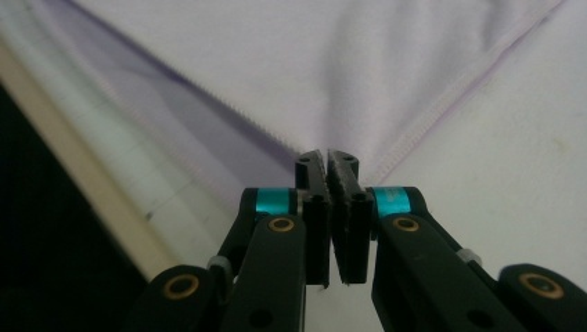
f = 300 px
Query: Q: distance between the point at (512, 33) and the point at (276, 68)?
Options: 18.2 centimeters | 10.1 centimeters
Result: 18.2 centimeters
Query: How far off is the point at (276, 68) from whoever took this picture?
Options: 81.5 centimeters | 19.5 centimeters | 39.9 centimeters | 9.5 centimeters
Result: 19.5 centimeters
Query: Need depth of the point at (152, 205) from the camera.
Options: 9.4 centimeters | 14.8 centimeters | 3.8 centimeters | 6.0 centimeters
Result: 14.8 centimeters
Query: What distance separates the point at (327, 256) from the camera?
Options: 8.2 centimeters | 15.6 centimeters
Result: 8.2 centimeters
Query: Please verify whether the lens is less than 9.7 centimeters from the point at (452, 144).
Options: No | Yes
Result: No
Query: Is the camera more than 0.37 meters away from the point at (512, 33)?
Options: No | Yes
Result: No
